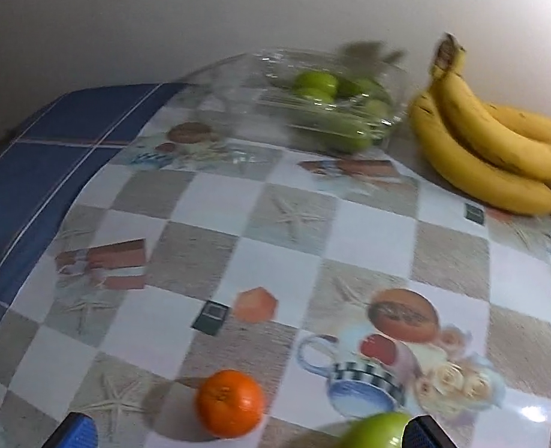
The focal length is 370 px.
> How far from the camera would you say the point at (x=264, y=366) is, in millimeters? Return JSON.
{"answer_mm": 220}
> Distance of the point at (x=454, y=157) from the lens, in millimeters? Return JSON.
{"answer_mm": 306}
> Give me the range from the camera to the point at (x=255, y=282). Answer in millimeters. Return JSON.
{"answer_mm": 262}
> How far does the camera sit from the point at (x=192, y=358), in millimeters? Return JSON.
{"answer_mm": 226}
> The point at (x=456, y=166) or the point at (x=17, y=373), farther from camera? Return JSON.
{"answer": "point at (x=456, y=166)"}
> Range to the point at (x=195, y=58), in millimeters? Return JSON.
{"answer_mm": 471}
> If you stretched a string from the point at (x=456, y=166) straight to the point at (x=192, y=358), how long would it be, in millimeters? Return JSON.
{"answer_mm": 274}
